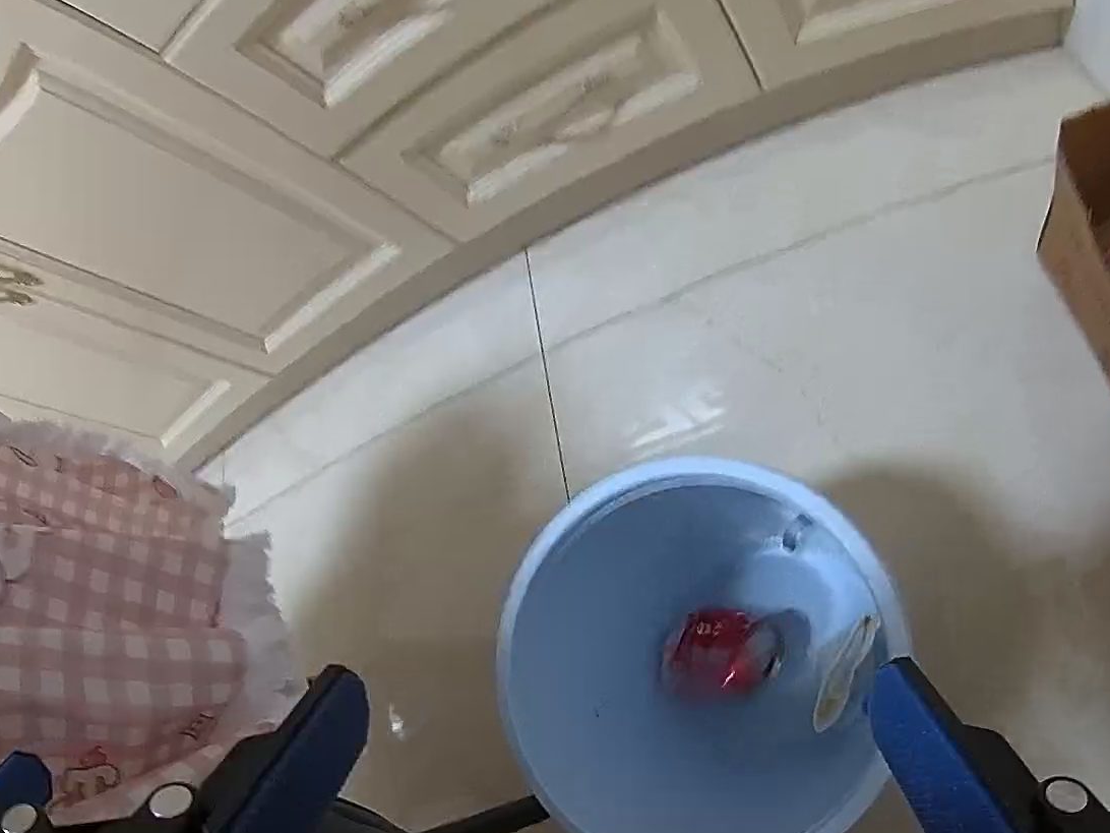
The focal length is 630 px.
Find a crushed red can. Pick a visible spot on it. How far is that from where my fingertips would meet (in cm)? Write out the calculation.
Where the fingertips would meet: at (624, 664), depth ~ 12.9 cm
Crushed red can: at (725, 651), depth ~ 53.3 cm
Ahead = object depth - fingertip depth = 53.3 - 12.9 = 40.4 cm
Right of the fingertips ~ 9.1 cm
Down from the fingertips ~ 10.3 cm
Distance = sqrt(ahead**2 + right**2 + down**2) = sqrt(40.4**2 + 9.1**2 + 10.3**2) = 42.7 cm
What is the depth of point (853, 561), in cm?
30.5
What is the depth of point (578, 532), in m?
0.393
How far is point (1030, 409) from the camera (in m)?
0.495
